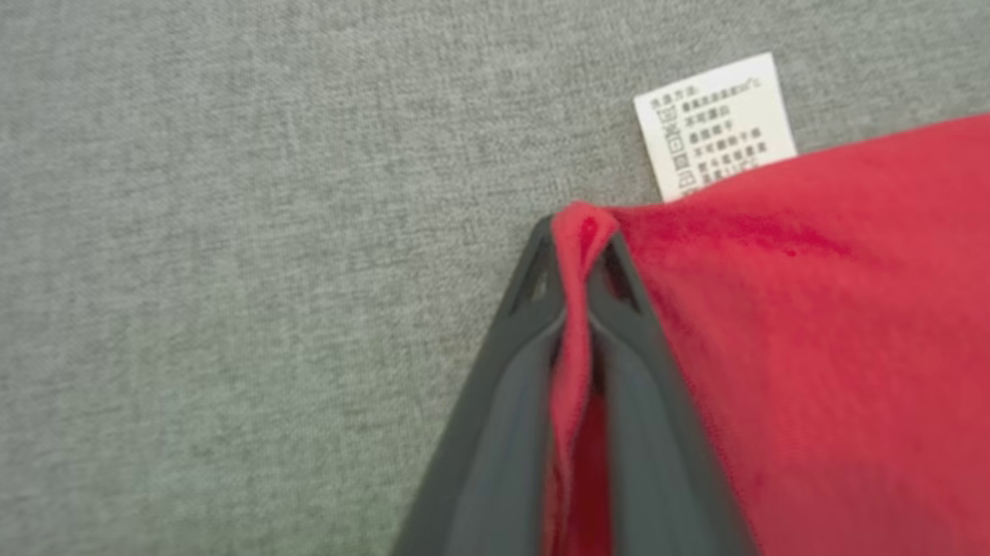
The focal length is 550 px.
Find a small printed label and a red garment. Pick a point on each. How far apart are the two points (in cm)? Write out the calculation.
Small printed label: at (715, 122), depth: about 9.8 cm
Red garment: at (961, 296), depth: about 9.0 cm
Difference in the image plane: about 5.0 cm
Depth difference = 9.8 - 9.0 = 0.8 cm
Straight-line distance = sqrt(difference in the image plane^2 + depth difference^2) = sqrt(5.0^2 + 0.8^2) = 5.1 cm
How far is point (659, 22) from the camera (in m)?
0.104
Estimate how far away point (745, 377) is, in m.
0.088
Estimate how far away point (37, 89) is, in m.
0.105
